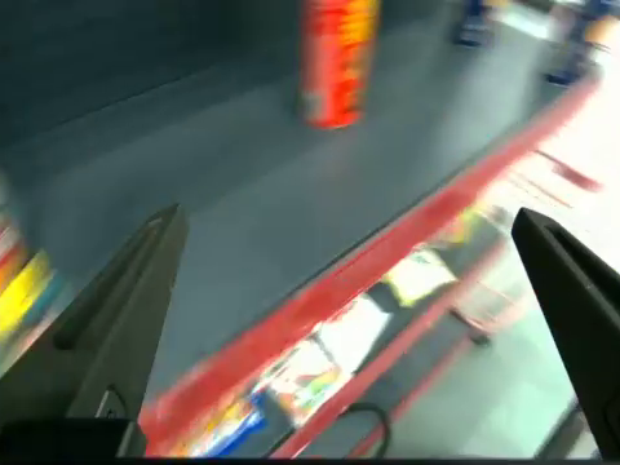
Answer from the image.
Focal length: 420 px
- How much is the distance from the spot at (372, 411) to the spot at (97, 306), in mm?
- My estimate is 1122 millimeters.
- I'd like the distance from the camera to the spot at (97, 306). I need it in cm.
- Depth: 8.8 centimeters.
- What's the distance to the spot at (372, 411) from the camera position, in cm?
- Estimated at 109.3 centimeters.
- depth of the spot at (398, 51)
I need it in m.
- Roughly 0.670 meters.
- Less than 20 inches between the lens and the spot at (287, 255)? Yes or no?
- yes
